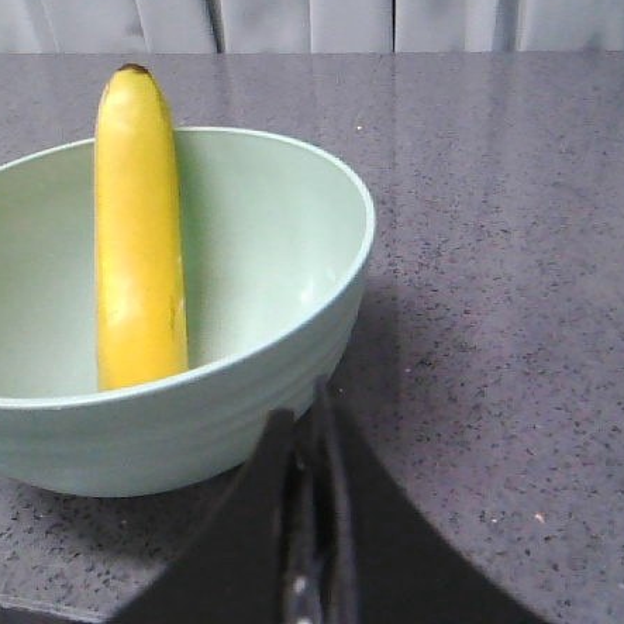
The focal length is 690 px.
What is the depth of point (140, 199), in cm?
31.9
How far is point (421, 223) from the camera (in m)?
0.45
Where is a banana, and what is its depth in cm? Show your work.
Pixel: (140, 286)
Opposite edges: (96, 227), (179, 225)
Apparent size = √((179 − 96)² + (227 − 225)²) = 83 px
Real size ≈ 3.7 cm
Distance from the camera = focal length × real size / apparent size = 690 × 3.7 / 83 = 30.8 cm
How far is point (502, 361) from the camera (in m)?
0.34
